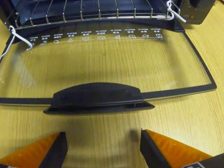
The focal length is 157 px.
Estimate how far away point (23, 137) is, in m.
0.160
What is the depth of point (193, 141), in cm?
14.7
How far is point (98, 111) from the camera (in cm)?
16.4
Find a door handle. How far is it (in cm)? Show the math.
Location: (99, 97)
Edges: (50, 100), (143, 96)
Apparent span = sqrt((143 - 50)**2 + (100 - 96)**2) = 93 px
Real span ~ 8.9 cm
Distance from the camera = focal length * real span / apparent span = 157 * 8.9 / 93 = 15.0 cm
